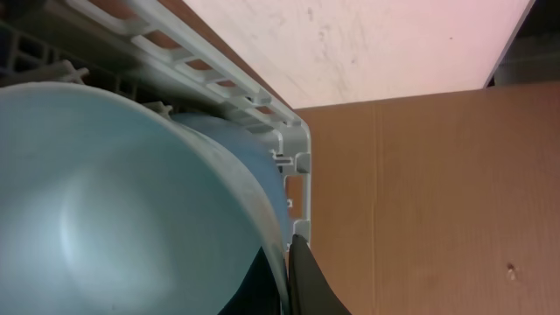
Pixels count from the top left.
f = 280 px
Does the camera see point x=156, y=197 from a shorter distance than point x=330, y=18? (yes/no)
yes
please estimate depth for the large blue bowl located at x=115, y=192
126 mm
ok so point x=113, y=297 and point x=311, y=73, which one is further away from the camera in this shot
point x=311, y=73
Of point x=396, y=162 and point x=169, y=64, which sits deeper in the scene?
point x=396, y=162
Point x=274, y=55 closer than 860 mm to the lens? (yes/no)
yes
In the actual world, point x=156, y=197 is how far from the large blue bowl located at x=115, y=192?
20 mm
